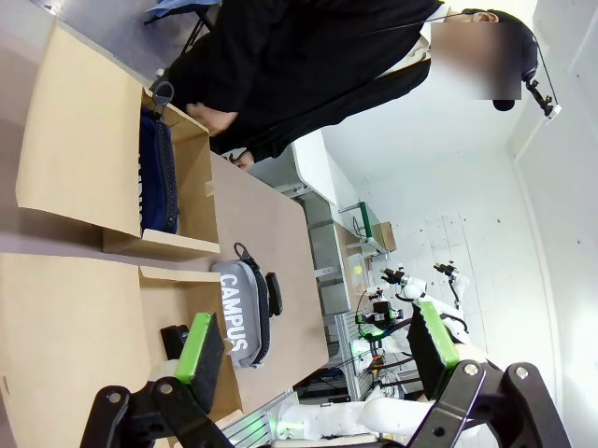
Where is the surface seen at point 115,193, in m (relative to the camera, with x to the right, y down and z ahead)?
(-0.223, -0.043, 0.369)

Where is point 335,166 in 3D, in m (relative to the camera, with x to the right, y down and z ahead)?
(0.264, -0.446, 2.389)

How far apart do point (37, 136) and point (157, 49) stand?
1.987m

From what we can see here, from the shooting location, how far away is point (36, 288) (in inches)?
9.59

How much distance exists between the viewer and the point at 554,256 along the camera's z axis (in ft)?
8.442

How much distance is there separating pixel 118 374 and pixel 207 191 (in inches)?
14.43

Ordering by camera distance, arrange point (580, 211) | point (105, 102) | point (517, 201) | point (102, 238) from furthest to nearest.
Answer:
point (517, 201) → point (580, 211) → point (102, 238) → point (105, 102)

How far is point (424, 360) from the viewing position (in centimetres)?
11.6

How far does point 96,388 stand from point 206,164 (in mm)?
437

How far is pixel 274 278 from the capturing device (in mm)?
838

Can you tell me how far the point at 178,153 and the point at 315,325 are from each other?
746 millimetres

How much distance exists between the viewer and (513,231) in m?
2.968

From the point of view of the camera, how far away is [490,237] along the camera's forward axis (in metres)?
3.046

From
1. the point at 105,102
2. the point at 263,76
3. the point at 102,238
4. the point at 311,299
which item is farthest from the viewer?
the point at 311,299

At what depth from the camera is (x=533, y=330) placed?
2.716m

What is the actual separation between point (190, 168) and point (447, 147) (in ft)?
10.180

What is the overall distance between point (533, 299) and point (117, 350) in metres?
3.579

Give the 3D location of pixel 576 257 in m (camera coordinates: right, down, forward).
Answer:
(2.359, 0.241, 2.191)

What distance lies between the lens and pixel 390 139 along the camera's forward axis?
9.734 feet

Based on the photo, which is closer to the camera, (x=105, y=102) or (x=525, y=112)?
(x=105, y=102)

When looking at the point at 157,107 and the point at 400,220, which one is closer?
the point at 157,107

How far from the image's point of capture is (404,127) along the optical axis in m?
2.808

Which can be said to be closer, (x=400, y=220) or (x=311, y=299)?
(x=311, y=299)
